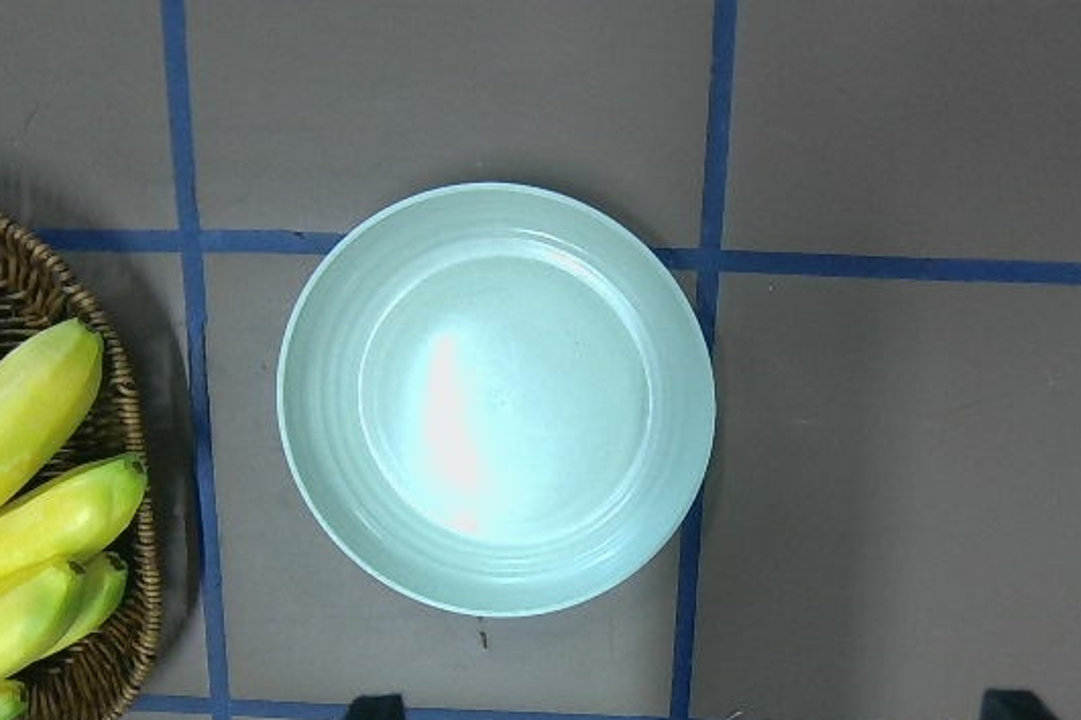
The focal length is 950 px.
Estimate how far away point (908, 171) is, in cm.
42.8
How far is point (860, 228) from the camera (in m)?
0.43
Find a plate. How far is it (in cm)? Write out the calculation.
Pixel: (495, 391)
Opposite edges: (277, 399), (713, 399)
Size in the image = 713 - 277 = 436 px
Actual size: about 19.8 cm
Distance = focal length * actual size / size in the image = 950 * 19.8 / 436 = 43.1 cm
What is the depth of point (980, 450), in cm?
46.0
